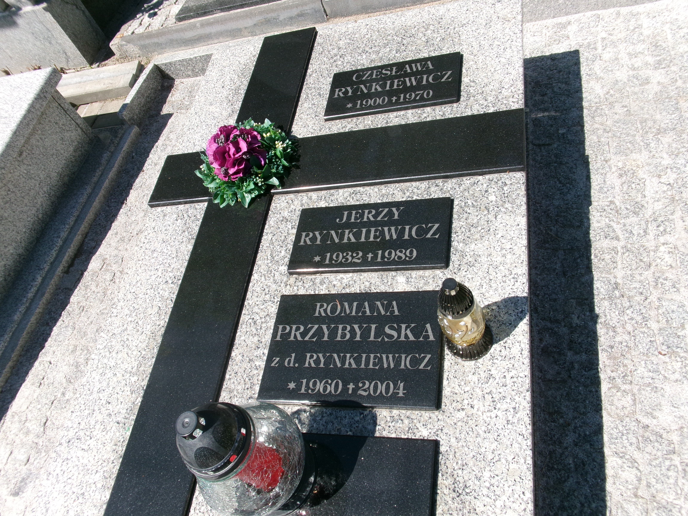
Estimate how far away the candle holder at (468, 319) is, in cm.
105.5
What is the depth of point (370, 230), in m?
1.355
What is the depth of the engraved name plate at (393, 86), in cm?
163.1
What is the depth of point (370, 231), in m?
1.355
